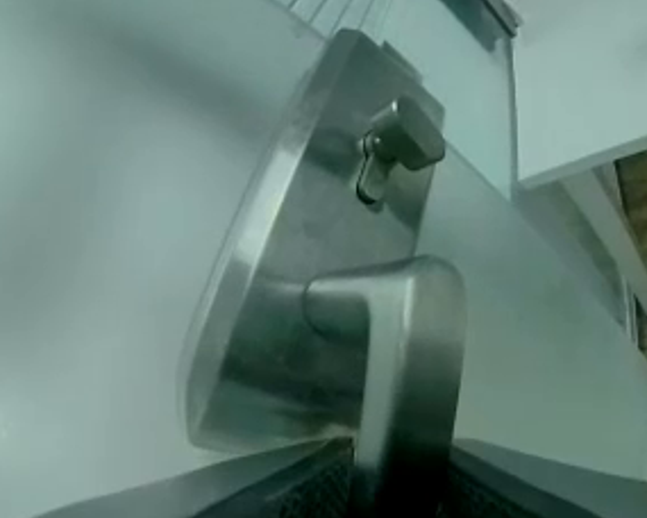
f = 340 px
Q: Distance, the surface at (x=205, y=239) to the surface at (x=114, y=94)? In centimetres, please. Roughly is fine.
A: about 11 centimetres
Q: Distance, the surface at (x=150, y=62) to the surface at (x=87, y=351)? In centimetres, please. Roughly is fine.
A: about 18 centimetres
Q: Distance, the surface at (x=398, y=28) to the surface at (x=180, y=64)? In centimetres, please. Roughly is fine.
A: about 29 centimetres
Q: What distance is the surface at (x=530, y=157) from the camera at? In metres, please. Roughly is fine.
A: about 0.39 metres
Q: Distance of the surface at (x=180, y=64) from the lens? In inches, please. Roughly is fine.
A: about 8 inches
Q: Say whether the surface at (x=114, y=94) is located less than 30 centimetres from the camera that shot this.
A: yes
